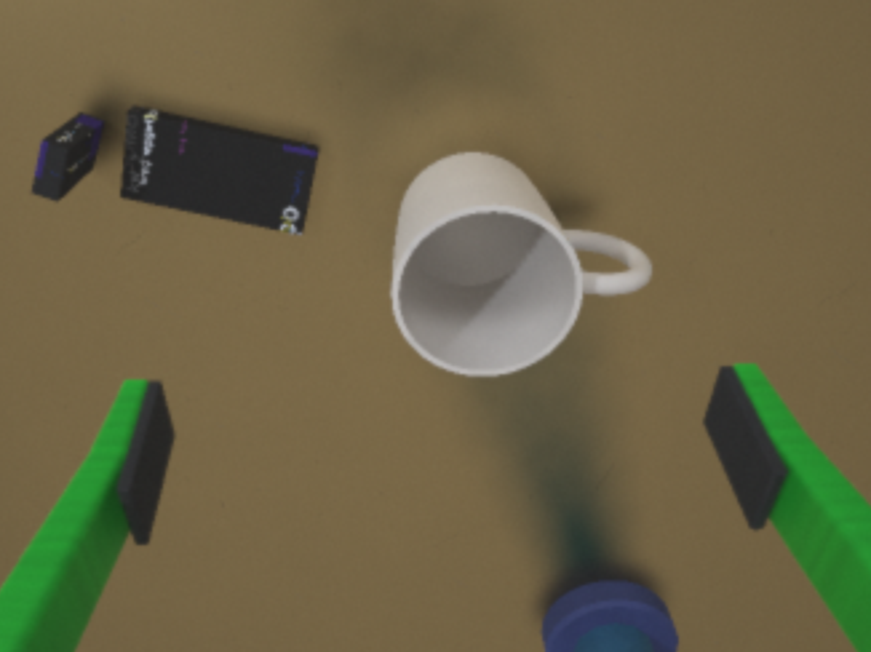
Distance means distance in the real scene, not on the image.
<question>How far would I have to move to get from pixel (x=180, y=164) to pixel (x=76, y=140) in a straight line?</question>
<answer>0.052 meters</answer>
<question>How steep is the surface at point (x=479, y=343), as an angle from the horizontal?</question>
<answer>88°</answer>
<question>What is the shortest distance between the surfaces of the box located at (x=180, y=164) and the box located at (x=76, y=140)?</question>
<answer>0.014 meters</answer>
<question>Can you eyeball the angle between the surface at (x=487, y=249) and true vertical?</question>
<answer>90°</answer>
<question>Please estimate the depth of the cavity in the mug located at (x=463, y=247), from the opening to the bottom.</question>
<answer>0.084 meters</answer>
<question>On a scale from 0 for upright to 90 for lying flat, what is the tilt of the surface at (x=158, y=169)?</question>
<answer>90°</answer>
